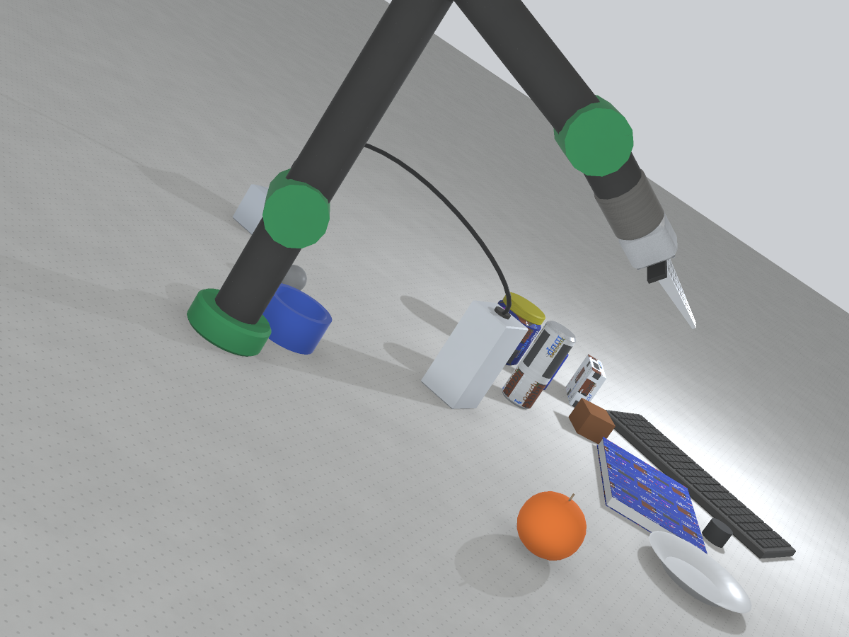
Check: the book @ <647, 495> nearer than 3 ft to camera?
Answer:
Nope
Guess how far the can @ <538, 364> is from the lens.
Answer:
6.3 ft
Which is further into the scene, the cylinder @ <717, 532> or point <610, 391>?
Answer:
Point <610, 391>
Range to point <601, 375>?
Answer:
6.9 ft
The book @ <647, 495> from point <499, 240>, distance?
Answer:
3.9 ft
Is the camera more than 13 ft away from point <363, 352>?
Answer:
Nope
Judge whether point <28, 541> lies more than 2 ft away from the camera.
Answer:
Yep
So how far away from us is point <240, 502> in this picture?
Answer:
4.0 ft
